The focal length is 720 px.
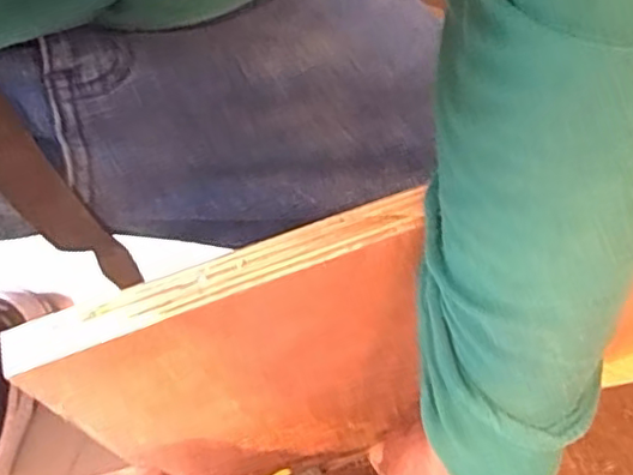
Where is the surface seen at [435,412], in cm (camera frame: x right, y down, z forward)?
(5.2, 7.4, 30.6)

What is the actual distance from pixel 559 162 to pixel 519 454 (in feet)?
0.435

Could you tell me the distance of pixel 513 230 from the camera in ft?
0.767

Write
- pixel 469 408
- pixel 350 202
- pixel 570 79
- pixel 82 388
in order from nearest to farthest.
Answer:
pixel 570 79, pixel 469 408, pixel 82 388, pixel 350 202

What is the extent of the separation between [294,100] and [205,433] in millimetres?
187

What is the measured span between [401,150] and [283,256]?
5.34 inches

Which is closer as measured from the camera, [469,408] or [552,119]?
[552,119]

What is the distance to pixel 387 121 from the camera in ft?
1.309

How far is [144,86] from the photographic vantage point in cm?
32.5

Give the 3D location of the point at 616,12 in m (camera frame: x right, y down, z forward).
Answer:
(0.079, -0.059, 0.178)

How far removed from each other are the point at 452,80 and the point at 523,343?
10.0cm

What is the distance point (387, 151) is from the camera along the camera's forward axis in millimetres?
404

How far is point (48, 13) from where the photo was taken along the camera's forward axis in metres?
0.303

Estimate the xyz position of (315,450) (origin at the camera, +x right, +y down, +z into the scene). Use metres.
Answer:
(0.002, 0.142, 0.491)

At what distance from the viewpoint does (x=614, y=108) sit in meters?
0.195

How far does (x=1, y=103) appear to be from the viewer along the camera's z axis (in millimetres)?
304

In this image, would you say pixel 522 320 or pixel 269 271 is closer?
pixel 522 320

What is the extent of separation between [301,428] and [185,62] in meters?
0.237

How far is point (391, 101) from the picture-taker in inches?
15.59

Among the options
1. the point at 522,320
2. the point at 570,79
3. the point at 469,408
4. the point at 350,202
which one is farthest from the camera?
the point at 350,202

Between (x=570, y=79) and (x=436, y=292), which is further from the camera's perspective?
(x=436, y=292)

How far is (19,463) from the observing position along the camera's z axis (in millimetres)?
591

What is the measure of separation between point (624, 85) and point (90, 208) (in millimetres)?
248
